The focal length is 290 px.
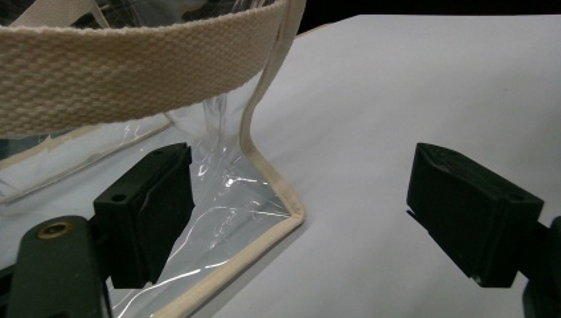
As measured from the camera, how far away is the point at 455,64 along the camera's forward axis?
14.70 inches

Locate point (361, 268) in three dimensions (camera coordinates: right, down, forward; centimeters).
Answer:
(4.7, 6.3, 16.7)

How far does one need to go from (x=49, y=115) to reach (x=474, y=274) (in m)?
0.116

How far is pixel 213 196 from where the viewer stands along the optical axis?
0.777 feet

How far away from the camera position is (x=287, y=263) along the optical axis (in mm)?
177

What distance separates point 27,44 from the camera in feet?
0.199

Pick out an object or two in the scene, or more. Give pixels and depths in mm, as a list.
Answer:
- webbing strap (131, 73): 73 mm

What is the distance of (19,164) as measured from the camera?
33.9 centimetres

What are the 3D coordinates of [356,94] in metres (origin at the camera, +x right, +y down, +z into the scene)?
(0.092, -0.078, 0.347)

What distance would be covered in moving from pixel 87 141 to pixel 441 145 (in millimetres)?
399

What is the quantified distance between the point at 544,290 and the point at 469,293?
100 mm

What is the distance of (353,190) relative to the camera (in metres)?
0.218

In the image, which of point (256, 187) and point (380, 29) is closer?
point (256, 187)

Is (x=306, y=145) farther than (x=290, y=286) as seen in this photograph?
Yes

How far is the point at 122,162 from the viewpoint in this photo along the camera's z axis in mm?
308

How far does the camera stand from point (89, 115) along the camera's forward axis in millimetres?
74

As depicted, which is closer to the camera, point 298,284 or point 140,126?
point 298,284

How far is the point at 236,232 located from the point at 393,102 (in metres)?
0.224
